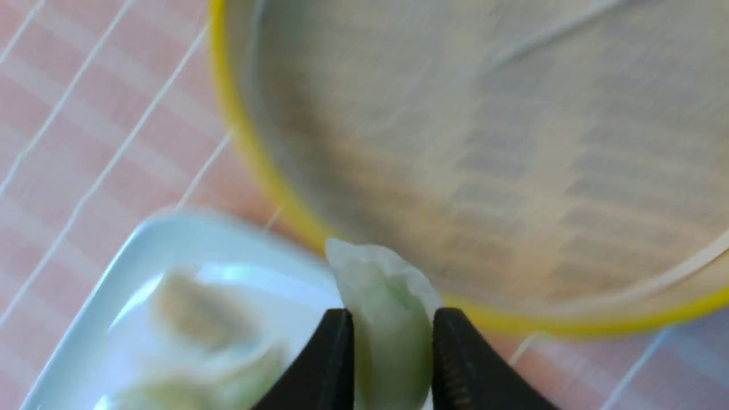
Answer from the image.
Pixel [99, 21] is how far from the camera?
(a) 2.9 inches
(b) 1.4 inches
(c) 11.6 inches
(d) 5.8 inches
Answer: c
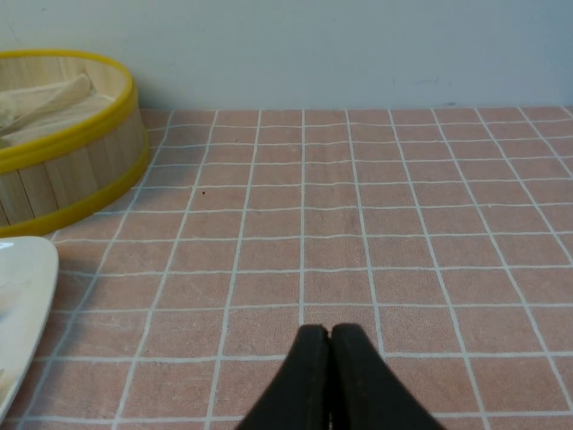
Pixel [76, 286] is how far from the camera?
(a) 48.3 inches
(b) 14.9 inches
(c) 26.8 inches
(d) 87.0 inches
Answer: b
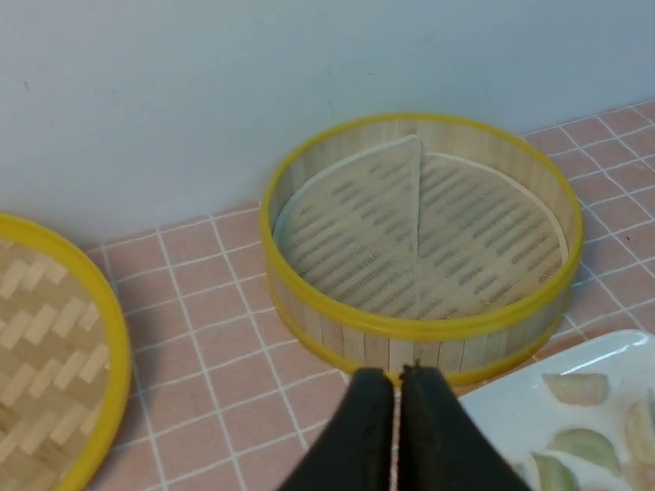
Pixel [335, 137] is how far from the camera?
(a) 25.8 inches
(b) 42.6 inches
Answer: a
